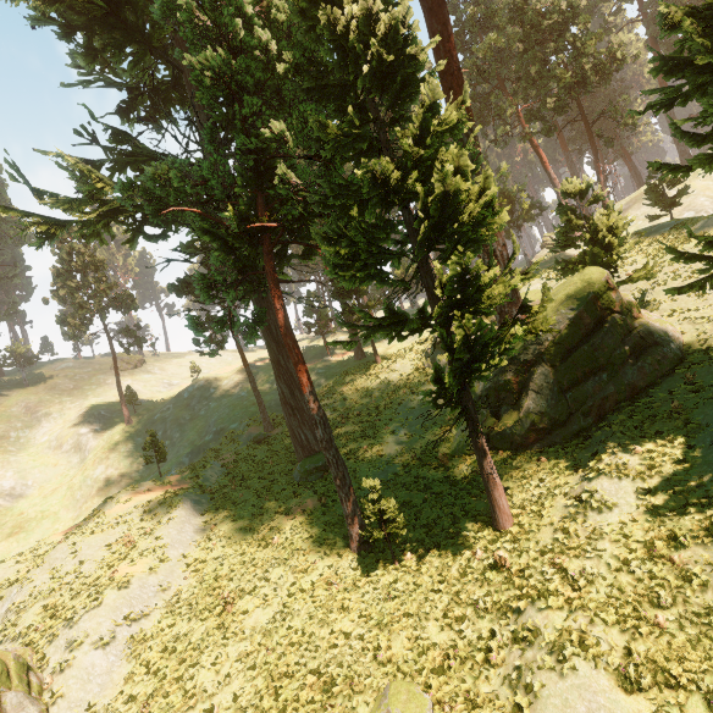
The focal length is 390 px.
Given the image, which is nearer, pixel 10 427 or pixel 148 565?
pixel 148 565

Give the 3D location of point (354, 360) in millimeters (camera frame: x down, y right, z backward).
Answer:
(458, -196, -42343)

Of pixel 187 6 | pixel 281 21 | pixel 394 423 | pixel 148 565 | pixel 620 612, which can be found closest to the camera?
pixel 620 612

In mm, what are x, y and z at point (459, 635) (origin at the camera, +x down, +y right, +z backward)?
(8495, 3143, -11873)

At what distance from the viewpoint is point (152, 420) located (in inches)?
1807

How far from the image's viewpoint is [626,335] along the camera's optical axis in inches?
700

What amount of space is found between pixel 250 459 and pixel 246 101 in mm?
22737

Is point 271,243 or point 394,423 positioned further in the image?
point 394,423

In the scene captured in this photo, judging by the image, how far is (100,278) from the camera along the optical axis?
45.5 meters

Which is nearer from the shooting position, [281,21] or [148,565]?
[281,21]

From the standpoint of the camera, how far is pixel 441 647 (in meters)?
11.8

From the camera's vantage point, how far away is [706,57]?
35.4 ft

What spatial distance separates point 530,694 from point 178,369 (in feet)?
243

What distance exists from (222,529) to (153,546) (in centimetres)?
346

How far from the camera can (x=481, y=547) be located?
14611 mm

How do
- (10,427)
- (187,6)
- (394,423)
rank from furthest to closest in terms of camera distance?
(10,427), (394,423), (187,6)

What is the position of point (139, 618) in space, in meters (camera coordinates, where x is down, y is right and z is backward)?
(11.09, -9.18, -16.51)

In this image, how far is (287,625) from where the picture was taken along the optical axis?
14478mm

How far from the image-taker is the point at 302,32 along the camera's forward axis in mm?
14795

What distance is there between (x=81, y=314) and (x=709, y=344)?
2041 inches

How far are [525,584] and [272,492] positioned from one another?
620 inches

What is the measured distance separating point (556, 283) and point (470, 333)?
21844mm

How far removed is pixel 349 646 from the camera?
12581mm
